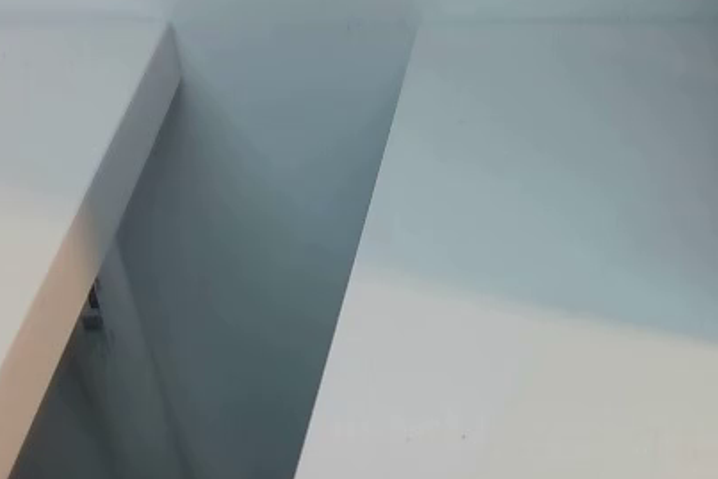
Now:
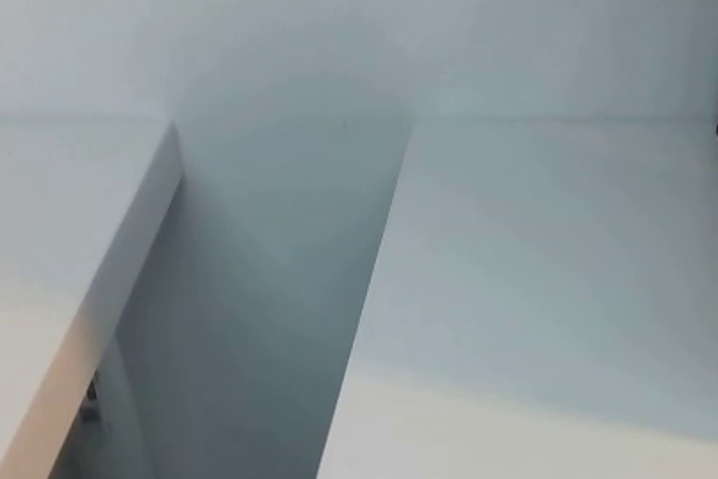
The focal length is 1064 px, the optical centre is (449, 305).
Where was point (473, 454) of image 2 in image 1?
[479, 357]
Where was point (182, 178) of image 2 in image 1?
[181, 82]
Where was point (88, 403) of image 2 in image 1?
[89, 311]
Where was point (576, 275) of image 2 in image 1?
[586, 178]
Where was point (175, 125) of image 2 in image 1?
[173, 26]
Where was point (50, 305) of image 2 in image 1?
[48, 207]
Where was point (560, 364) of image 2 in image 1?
[569, 267]
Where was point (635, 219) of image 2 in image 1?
[647, 122]
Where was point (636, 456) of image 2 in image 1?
[646, 359]
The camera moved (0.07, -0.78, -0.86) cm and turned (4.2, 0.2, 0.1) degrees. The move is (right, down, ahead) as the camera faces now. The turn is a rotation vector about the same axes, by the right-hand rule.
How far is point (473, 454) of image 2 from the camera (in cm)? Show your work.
Match in image 1: (479, 357)
Lens distortion: small
With the camera's turn undone = (479, 357) rotated by (-4.2, -0.2, -0.1) degrees = (476, 436)
Shift in y = 436 - 454 = -18 px
Pixels from centre = 436 - 305 = 131 px
Depth = (focal length × move down - pixels from centre × move ahead) / shift = (1064 × (-0.78) - 131 × (-0.86)) / (-18) = (-829.92 - (-112.66)) / (-18) = -717.26 / (-18) = 39.8 cm
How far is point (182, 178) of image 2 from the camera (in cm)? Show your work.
Match in image 1: (181, 82)
Lens distortion: small
With the camera's turn undone = (181, 82) rotated by (-4.2, -0.2, -0.1) degrees = (180, 163)
Shift in y = 163 - 178 = -15 px
Pixels from centre = 163 - 305 = -142 px
Depth = (focal length × move down - pixels from centre × move ahead) / shift = (1064 × (-0.78) - (-142) × (-0.86)) / (-15) = (-829.92 - 122.12) / (-15) = -952.04 / (-15) = 63.5 cm
